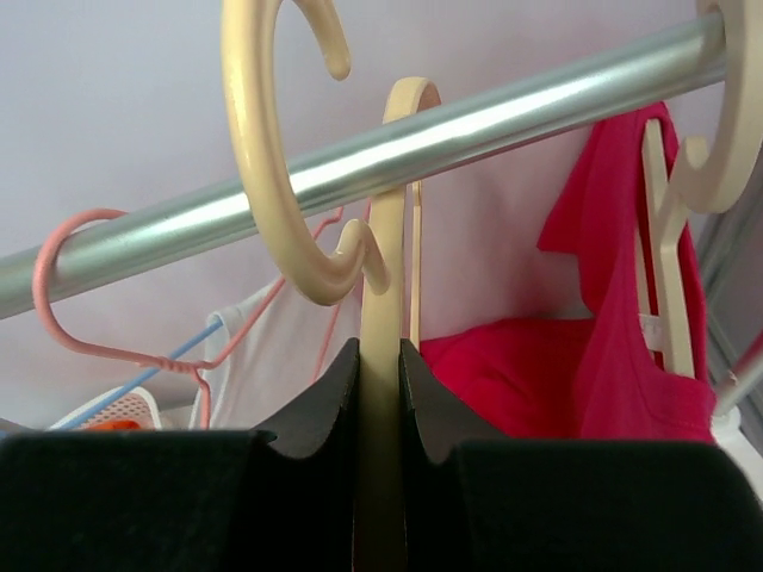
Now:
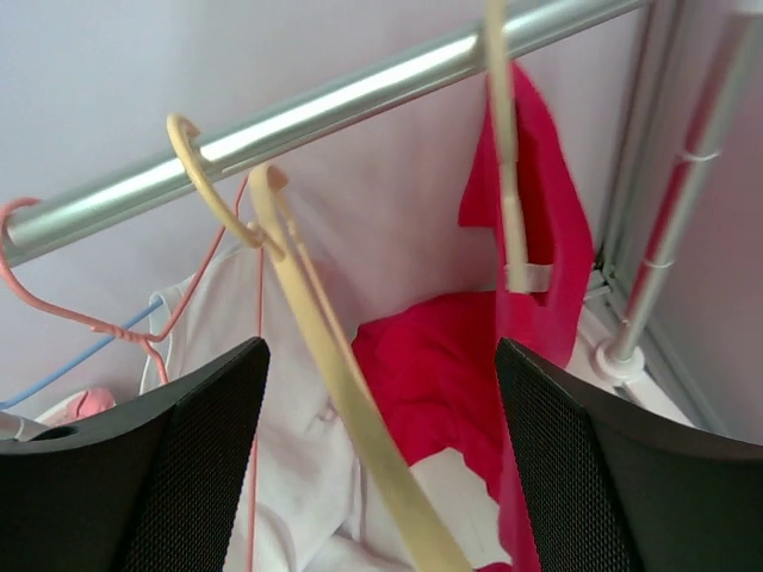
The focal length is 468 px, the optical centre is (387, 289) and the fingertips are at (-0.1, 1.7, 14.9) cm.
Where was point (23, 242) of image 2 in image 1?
[70, 274]
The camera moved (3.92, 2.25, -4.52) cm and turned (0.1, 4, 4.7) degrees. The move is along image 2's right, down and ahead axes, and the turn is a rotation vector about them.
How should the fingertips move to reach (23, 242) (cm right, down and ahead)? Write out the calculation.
In image 1: (70, 274)
Lens distortion: small
With the camera's turn undone = (70, 274) rotated by (-0.1, -4, -4.7) degrees = (20, 303)
Disparity in y = 303 − 242 = 61 px
Pixels from centre = 303 − 289 = 14 px
Depth = (focal length × move down − pixels from centre × move ahead) ÷ disparity = (468 × 2.25 − 14 × (-4.52)) ÷ 61 = (1053 − (-63.28)) ÷ 61 = 1116.28 ÷ 61 = 18.3 cm
Right of the camera ≈ -14.5 cm
Down from the camera ≈ -1.8 cm
From the fingertips = (right, down, depth) − fingertips = (-14.5, -1.8, 18.3) − (-0.1, 1.7, 14.9) = (-14.4, -3.5, 3.4) cm
Between the fingers? no
